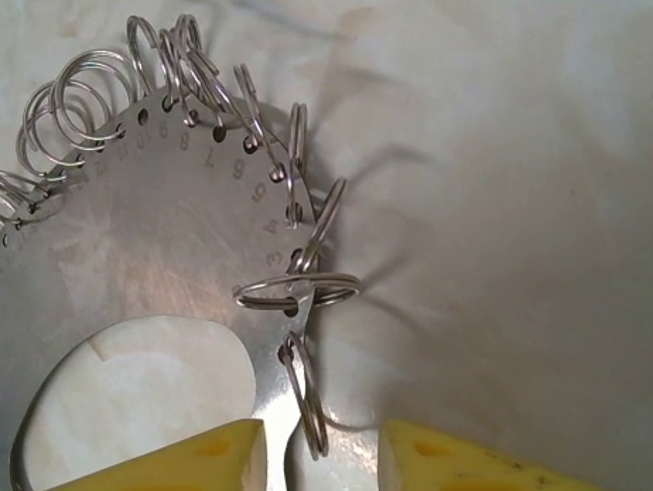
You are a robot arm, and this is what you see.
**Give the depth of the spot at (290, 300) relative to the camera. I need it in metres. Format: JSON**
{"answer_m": 0.112}

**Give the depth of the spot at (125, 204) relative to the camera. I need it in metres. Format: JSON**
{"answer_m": 0.146}

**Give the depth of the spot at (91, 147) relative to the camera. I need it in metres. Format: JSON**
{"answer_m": 0.152}

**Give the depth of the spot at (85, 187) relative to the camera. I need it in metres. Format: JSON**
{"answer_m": 0.154}

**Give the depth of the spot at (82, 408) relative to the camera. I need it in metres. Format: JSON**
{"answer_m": 0.160}

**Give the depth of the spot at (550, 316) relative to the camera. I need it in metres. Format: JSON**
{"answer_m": 0.086}

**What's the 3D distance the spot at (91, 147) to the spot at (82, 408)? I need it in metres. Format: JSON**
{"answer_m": 0.075}

